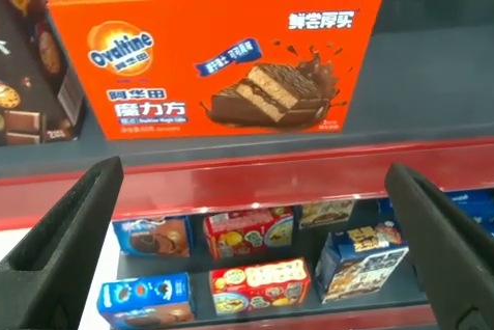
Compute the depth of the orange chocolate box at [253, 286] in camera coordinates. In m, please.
Estimated at 0.474 m.
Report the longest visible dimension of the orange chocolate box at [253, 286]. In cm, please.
Probably 14.0 cm.
